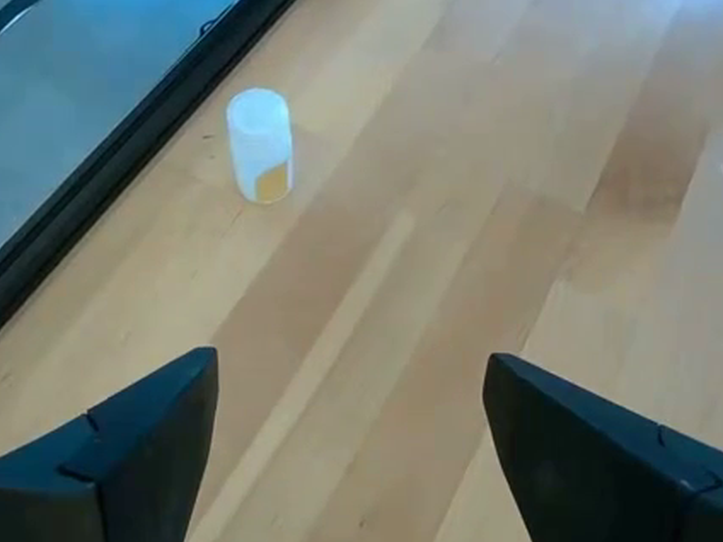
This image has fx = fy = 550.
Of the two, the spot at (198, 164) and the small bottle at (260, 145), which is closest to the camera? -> The small bottle at (260, 145)
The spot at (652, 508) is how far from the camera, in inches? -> 2.6in
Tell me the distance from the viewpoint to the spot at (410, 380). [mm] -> 284mm
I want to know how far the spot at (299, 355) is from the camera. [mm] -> 284mm
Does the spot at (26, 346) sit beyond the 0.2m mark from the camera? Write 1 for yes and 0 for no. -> 1
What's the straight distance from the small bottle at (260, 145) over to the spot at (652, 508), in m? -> 0.246m
